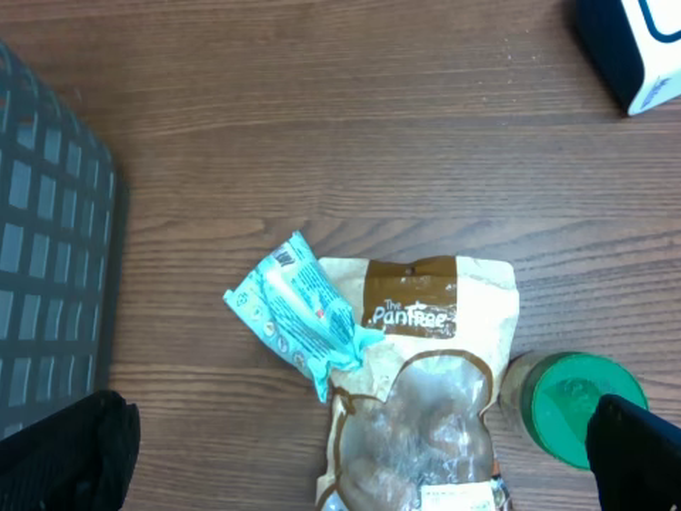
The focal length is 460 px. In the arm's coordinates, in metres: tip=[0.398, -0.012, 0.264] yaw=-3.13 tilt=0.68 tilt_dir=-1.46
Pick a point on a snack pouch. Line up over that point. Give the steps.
Snack pouch: at (410, 449)
Going straight down, the gripper lands at: (373, 376)
Gap right in the picture: about 0.025 m
Gap up in the picture: about -0.047 m
Picture right, in the arm's axes = (cos(yaw), sin(yaw)) = (cos(-3.13), sin(-3.13)) = (-1.000, -0.012)
Picture up, in the arm's axes = (-sin(yaw), cos(yaw)) = (0.012, -1.000)
Move = gap right * picture right + gap up * picture up = 0.025 * (-1.000, -0.012) + (-0.047) * (0.012, -1.000) = (-0.026, 0.047) m
Target = tip + move = (0.398, -0.012) + (-0.026, 0.047) = (0.372, 0.035) m
Distance to move = sqrt((-0.026)^2 + 0.047^2) = 0.054 m
Already lined up (within 0.02 m)? 0.054 >= 0.02, so no
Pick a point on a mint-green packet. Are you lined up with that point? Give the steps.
Mint-green packet: at (287, 303)
Going straight down, the gripper lands at: (373, 376)
Gap right in the picture: about -0.062 m
Gap up in the picture: about 0.052 m
Picture right, in the arm's axes = (cos(yaw), sin(yaw)) = (cos(-3.13), sin(-3.13)) = (-1.000, -0.012)
Picture up, in the arm's axes = (-sin(yaw), cos(yaw)) = (0.012, -1.000)
Move = gap right * picture right + gap up * picture up = -0.062 * (-1.000, -0.012) + 0.052 * (0.012, -1.000) = (0.063, -0.051) m
Target = tip + move = (0.398, -0.012) + (0.063, -0.051) = (0.461, -0.063) m
Distance to move = sqrt(0.063^2 + (-0.051)^2) = 0.081 m
Lined up (within 0.02 m)? 0.081 >= 0.02, so no
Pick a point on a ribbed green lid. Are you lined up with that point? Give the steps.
Ribbed green lid: at (571, 378)
Going straight down, the gripper lands at: (373, 376)
Gap right in the picture: about 0.116 m
Gap up in the picture: about 0.002 m
Picture right, in the arm's axes = (cos(yaw), sin(yaw)) = (cos(-3.13), sin(-3.13)) = (-1.000, -0.012)
Picture up, in the arm's axes = (-sin(yaw), cos(yaw)) = (0.012, -1.000)
Move = gap right * picture right + gap up * picture up = 0.116 * (-1.000, -0.012) + 0.002 * (0.012, -1.000) = (-0.116, -0.003) m
Target = tip + move = (0.398, -0.012) + (-0.116, -0.003) = (0.282, -0.015) m
Distance to move = sqrt((-0.116)^2 + (-0.003)^2) = 0.116 m
Lined up (within 0.02 m)? 0.116 >= 0.02, so no
